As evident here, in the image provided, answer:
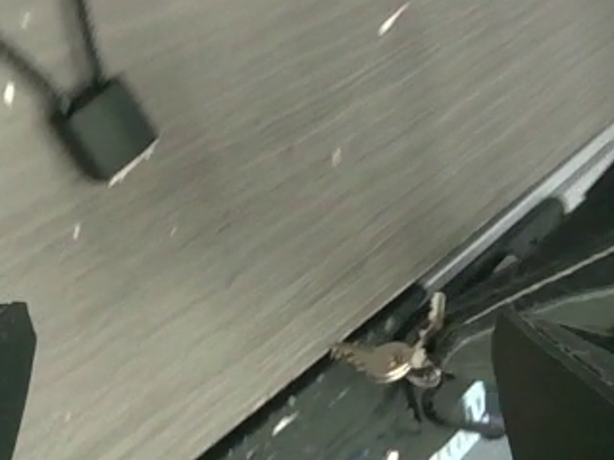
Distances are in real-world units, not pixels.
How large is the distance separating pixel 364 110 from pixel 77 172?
18.2cm

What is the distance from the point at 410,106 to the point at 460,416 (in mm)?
206

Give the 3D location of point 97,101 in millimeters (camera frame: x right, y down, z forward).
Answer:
(-83, -51, 323)

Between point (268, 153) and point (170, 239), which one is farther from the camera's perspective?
point (268, 153)

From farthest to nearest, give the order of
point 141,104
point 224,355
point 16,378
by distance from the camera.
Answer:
1. point 224,355
2. point 141,104
3. point 16,378

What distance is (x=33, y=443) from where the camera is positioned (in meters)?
0.337

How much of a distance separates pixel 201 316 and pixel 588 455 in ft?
0.986

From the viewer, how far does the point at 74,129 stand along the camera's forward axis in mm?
318

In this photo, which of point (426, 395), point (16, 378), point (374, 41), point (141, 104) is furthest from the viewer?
point (426, 395)

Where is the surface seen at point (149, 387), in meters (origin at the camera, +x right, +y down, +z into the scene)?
(-0.072, 0.072, 0.377)

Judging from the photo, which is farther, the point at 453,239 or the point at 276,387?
the point at 453,239

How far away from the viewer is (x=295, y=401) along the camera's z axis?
0.444 m

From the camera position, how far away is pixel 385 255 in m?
0.488

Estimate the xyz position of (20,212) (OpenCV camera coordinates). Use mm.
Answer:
(-114, -7, 324)

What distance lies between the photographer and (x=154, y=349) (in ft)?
1.237

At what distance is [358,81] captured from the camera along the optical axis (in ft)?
1.502

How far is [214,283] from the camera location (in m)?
0.398

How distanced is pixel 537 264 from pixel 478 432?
0.348m

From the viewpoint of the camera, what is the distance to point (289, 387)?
17.50 inches

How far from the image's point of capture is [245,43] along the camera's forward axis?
397mm

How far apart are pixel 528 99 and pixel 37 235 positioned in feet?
1.238

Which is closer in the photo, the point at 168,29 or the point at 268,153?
the point at 168,29

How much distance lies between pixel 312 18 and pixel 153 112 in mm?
111
